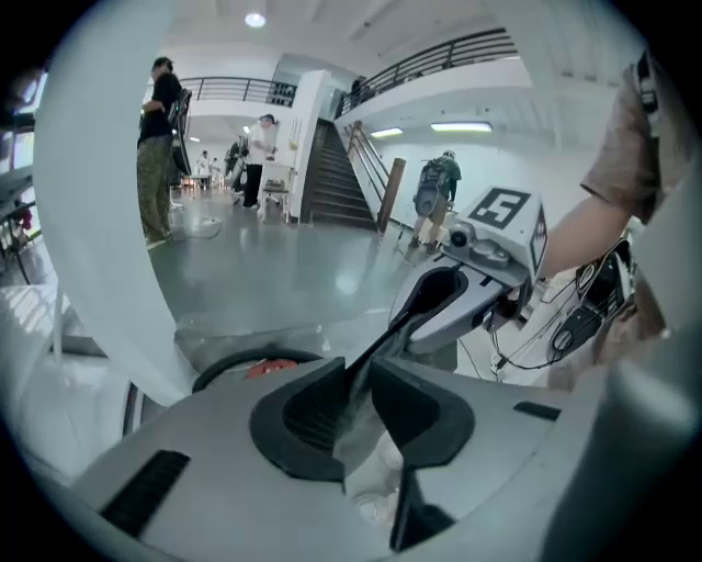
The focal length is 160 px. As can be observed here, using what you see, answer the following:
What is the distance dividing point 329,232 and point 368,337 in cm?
161.6

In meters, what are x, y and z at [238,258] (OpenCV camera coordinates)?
(-0.872, -0.156, 1.094)

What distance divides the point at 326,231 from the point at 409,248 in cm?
121.3

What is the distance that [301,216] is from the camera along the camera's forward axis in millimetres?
2133

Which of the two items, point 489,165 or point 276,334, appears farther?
point 489,165

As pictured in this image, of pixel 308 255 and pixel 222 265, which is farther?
pixel 308 255

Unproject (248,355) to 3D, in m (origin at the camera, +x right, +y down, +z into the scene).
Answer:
(-0.323, 0.232, 0.429)

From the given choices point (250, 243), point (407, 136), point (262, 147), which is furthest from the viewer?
point (407, 136)

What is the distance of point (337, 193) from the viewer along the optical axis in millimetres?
2772

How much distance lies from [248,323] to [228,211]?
228.3cm

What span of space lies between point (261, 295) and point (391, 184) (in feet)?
8.324

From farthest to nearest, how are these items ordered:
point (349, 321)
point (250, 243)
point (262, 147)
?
point (262, 147) → point (250, 243) → point (349, 321)

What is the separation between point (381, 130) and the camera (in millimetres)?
3564

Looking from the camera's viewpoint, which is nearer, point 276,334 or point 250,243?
point 276,334

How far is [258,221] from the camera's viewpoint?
6.184 ft

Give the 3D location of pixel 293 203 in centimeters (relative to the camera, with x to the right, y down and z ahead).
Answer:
(-80.8, -100.3, 201.1)

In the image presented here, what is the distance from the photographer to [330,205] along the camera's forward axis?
2.576 metres

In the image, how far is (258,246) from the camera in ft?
4.348

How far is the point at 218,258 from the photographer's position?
1.030 metres

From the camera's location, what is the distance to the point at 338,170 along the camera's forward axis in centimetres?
310.5

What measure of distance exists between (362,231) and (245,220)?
168.9cm

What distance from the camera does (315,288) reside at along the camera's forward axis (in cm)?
103.1

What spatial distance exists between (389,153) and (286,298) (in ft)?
16.408
